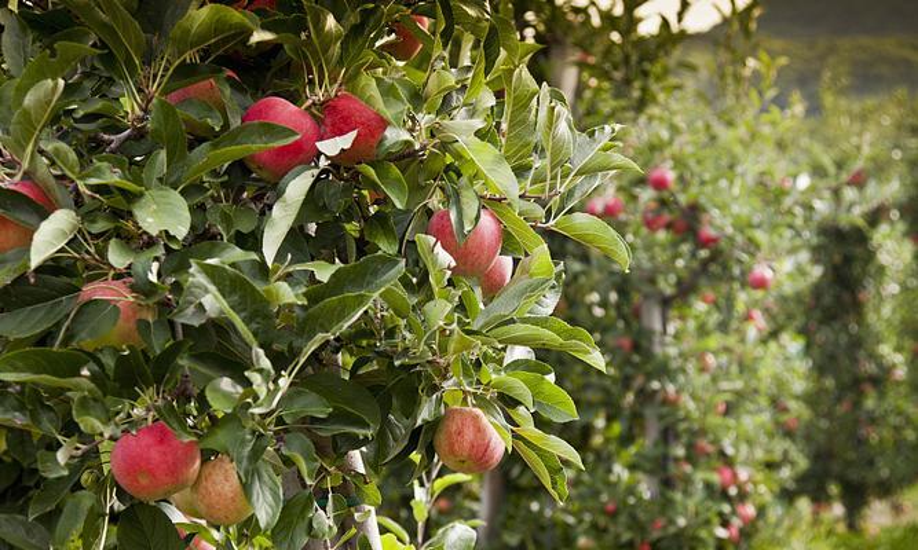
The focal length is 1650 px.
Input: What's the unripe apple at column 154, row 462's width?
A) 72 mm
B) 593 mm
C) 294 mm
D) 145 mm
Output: A
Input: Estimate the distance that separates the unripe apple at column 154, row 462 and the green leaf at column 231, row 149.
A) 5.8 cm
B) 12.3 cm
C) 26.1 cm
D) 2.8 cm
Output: C
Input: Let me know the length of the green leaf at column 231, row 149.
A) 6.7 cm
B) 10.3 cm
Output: B
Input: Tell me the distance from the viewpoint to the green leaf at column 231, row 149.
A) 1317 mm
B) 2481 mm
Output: A
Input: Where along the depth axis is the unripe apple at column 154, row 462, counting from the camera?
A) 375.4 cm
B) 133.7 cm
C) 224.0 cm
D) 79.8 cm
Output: B
